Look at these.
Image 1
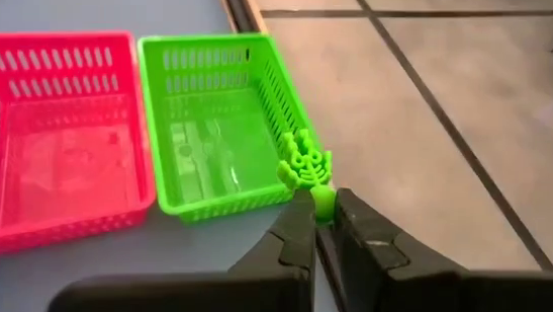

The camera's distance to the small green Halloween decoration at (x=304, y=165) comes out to 11.9 cm.
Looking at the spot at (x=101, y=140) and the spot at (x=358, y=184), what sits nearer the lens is the spot at (x=101, y=140).
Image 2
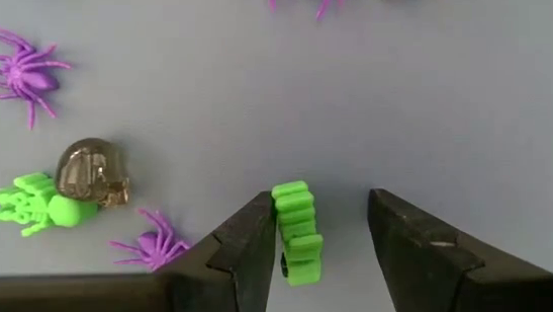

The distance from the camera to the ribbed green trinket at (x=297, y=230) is 10.1 cm.
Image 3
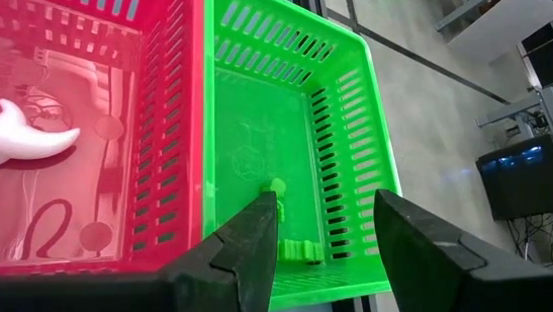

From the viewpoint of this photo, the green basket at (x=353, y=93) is 21.3 cm away.
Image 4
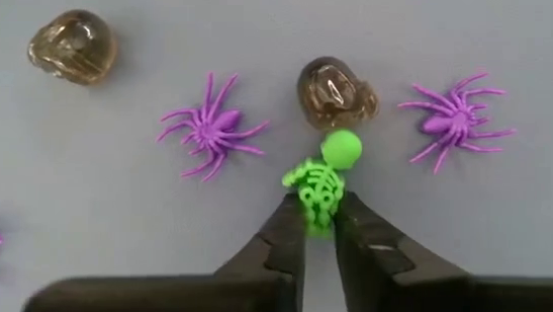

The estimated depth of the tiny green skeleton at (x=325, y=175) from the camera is 9.5 cm.
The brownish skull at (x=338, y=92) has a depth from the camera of 9.1 cm.
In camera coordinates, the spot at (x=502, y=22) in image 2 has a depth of 8.9 cm.
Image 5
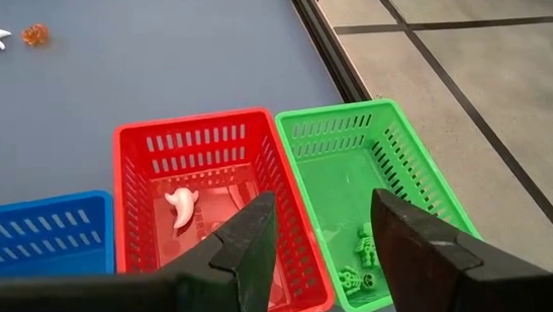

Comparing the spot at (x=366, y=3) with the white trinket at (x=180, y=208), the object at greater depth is the spot at (x=366, y=3).
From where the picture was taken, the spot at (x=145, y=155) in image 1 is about 20.8 cm away.
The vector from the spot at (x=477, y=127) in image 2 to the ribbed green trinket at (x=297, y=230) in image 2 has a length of 6.2 cm.
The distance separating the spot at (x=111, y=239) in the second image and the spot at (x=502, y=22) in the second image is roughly 14.3 cm.
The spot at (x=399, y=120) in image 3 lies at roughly 191.4 cm from the camera.
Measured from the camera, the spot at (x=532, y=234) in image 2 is 9.8 cm away.
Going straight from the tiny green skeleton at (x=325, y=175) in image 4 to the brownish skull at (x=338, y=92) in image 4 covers 2.4 cm.
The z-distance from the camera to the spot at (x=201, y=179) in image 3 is 11.7 cm.
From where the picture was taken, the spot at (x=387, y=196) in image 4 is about 10.4 cm away.
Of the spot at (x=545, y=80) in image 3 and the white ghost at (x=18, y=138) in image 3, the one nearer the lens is the white ghost at (x=18, y=138) in image 3.
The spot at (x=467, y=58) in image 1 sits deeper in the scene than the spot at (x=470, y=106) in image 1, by 26.2 cm.
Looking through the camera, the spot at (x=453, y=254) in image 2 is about 6.2 cm away.
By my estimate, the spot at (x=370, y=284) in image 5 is 24.4 cm from the camera.
